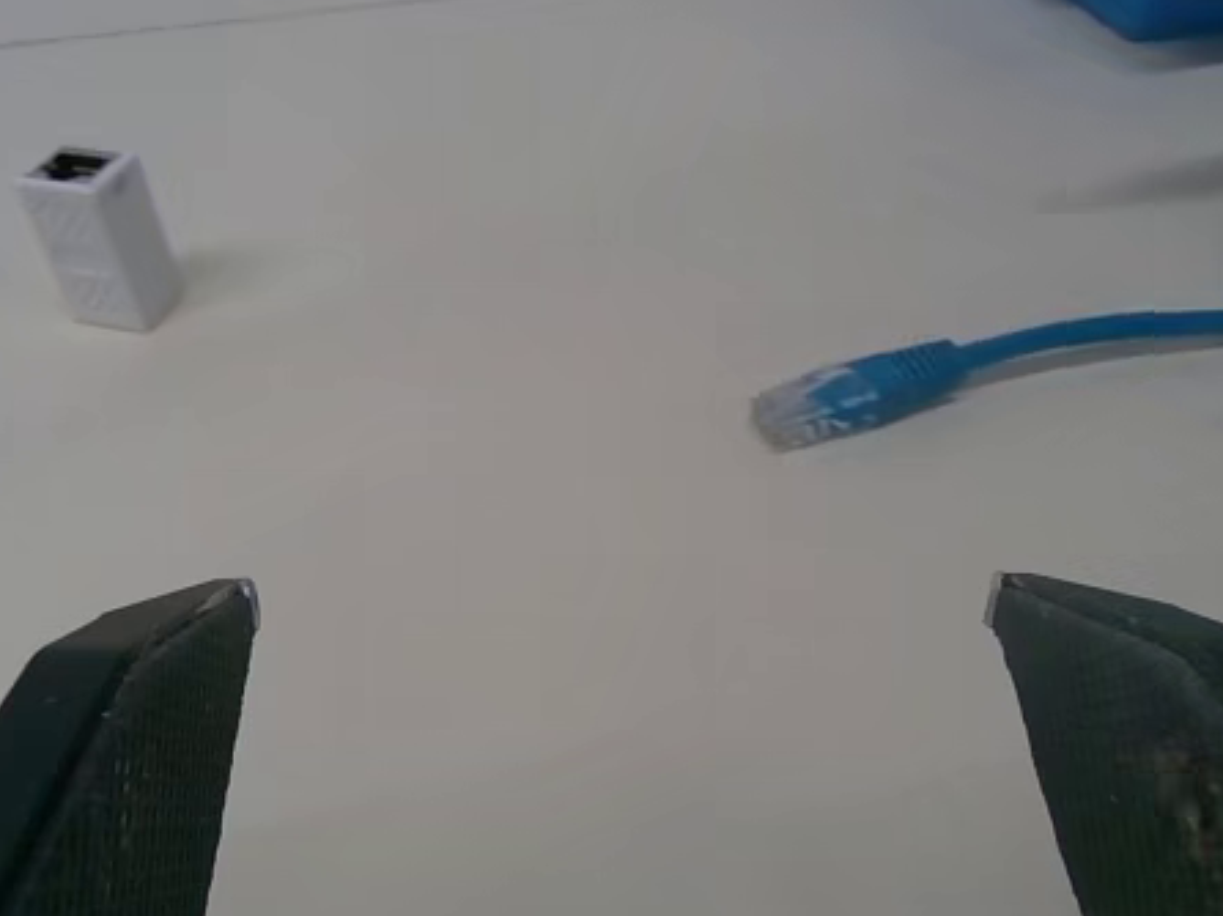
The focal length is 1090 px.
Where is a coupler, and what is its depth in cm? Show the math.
Location: (102, 234)
Edge pixels: (67, 145), (134, 331)
Size in pixels = sqrt((134 - 67)^2 + (331 - 145)^2) = 198 px
Real size: about 4.0 cm
Distance from the camera = focal length * real size / size in pixels = 1090 * 4.0 / 198 = 22.0 cm
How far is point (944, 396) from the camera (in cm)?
20.8
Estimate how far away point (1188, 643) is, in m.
0.08
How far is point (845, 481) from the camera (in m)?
0.19
